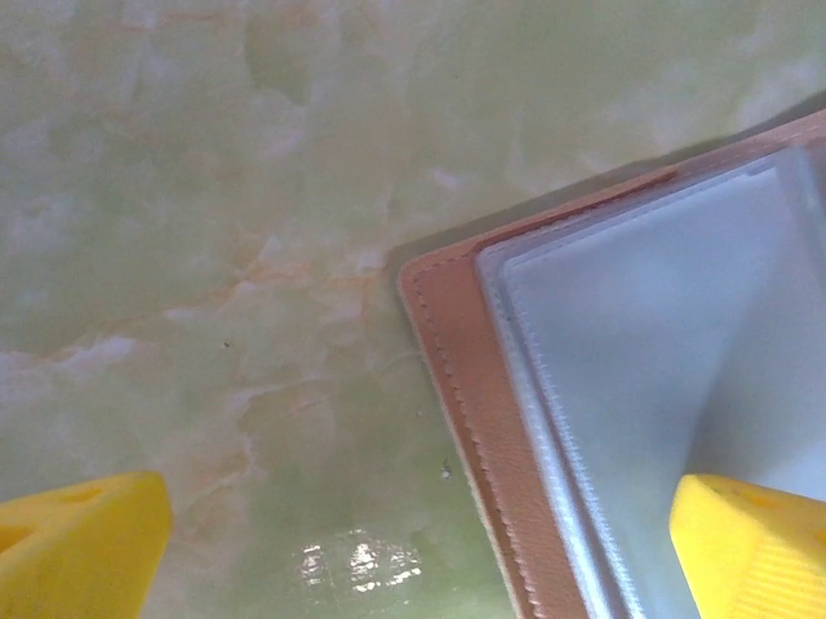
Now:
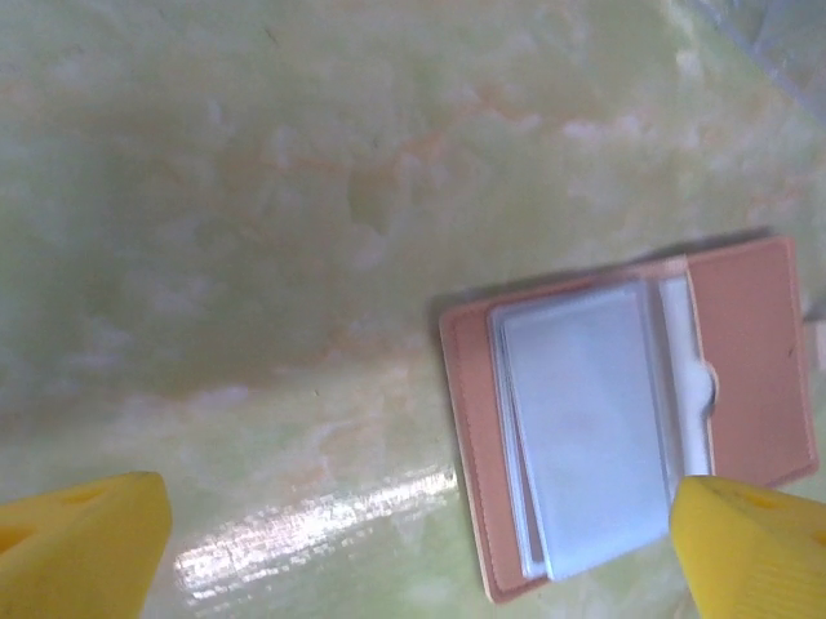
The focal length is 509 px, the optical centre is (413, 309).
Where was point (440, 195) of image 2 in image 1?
[389, 28]
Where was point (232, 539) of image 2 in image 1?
hidden
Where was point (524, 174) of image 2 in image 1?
out of view
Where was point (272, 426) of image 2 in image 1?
[171, 392]
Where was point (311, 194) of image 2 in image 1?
[192, 59]
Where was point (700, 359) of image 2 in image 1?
out of view
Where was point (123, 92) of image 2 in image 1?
out of view
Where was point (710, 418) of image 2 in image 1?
out of view
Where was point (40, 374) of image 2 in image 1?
out of view
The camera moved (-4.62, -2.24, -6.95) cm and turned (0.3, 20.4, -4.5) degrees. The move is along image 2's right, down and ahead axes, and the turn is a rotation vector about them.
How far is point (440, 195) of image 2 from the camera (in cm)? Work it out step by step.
Match in image 1: (389, 28)
Lens distortion: small
Corrected for the turn = (389, 28) rotated by (-0.3, -20.4, 4.5) degrees = (221, 1)
Disparity in x = 221 - 440 = -219 px
Pixels from centre = 221 - 413 = -192 px
Depth = (focal length × move right - pixels from centre × move ahead) / disparity = (509 × (-4.62) - (-192) × (-6.95)) / (-219) = (-2351.58 - 1334.4) / (-219) = -3685.98 / (-219) = 16.8 cm
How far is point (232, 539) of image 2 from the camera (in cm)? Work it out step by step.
Match in image 1: hidden, so can't triangulate
Depth ≈ 15.1 cm
